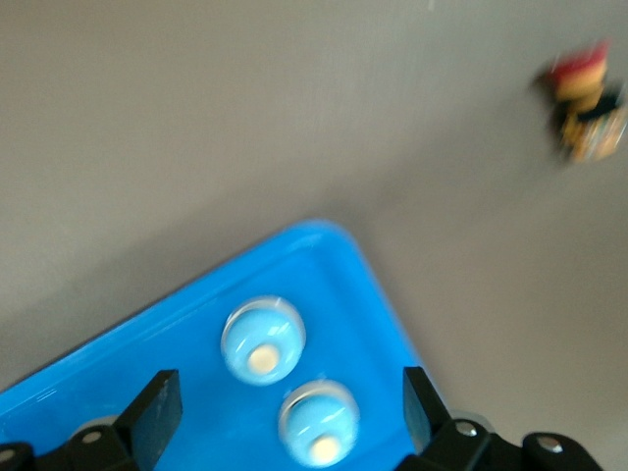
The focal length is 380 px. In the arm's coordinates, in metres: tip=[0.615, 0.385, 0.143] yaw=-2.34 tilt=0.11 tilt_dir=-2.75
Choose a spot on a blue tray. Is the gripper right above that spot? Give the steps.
Blue tray: at (310, 265)
Going straight down, the gripper lands at: (283, 283)
Offset right in the picture ≈ 0.021 m
Offset up in the picture ≈ 0.014 m
Picture right, in the arm's axes = (cos(yaw), sin(yaw)) = (cos(-2.34), sin(-2.34)) = (-0.696, -0.718)
Picture up, in the arm's axes = (-sin(yaw), cos(yaw)) = (0.718, -0.696)
Move = offset right × picture right + offset up × picture up = 0.021 × (-0.696, -0.718) + 0.014 × (0.718, -0.696) = (-0.005, -0.025) m
Goal = tip + move = (0.615, 0.385) + (-0.005, -0.025) = (0.610, 0.360) m
Distance to move = √((-0.005)² + (-0.025)²) = 0.025 m
Lined up (within 0.02 m)? 0.025 ≥ 0.02, so no
